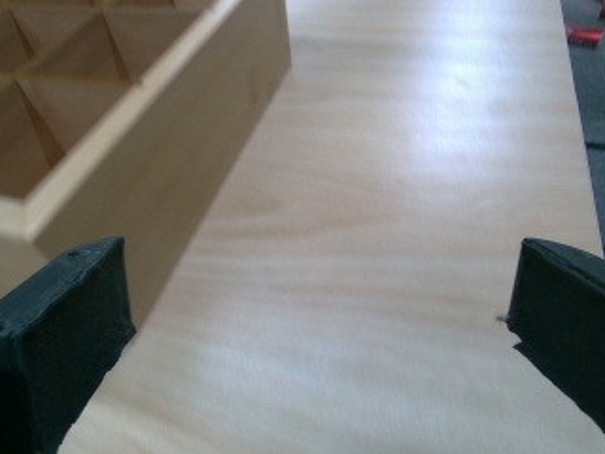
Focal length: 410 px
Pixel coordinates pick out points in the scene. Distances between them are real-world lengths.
**Question:** Tell me how far it is between the point at 46,354 and the point at 207,127. Round it.
**Answer:** Approximately 16 cm

**Question:** Tell me how far it is between the point at 84,70 and the point at 577,260. Round it.
**Answer:** Approximately 24 cm

**Question:** Tell me how far it is between the point at 505,209 and the point at 89,116. Round it.
**Answer:** Approximately 21 cm

**Question:** Could you estimate how far the point at 575,388 is from the camera? Round it.
**Answer:** Approximately 7 cm

**Question:** What's the camera depth reading for the point at 505,209? Round it.
**Answer:** Approximately 20 cm

**Question:** Give the depth of the point at 46,354 relative to the camera. Round it.
**Answer:** Approximately 6 cm

**Question:** So is the point at 84,70 further from the camera than 10 cm, would you say? Return a boolean.
**Answer:** True

**Question:** Give me the depth of the point at 89,116. Round it.
**Answer:** Approximately 19 cm

